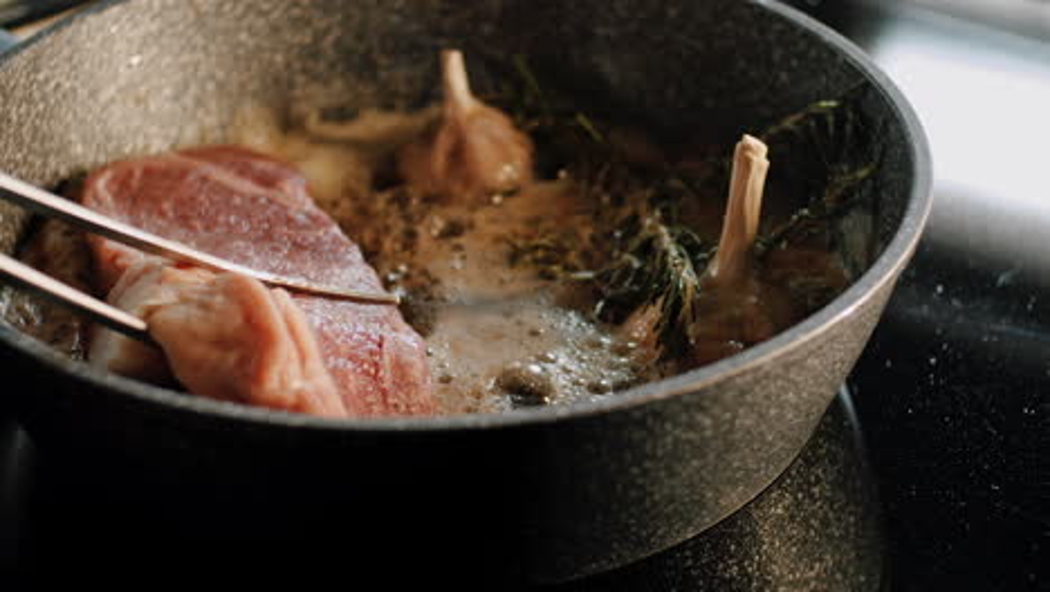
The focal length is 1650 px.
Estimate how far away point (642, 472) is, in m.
0.36
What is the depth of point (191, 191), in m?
0.48
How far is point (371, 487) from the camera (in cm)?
35.0
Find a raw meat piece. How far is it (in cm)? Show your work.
Pixel: (279, 245)
Endpoints: (131, 160), (431, 398)
Span in the image = sqrt((431 - 131)^2 + (398 - 160)^2) = 383 px
Actual span: about 11.0 cm
Distance from the camera = focal length * actual span / span in the image = 1650 * 11.0 / 383 = 47.4 cm
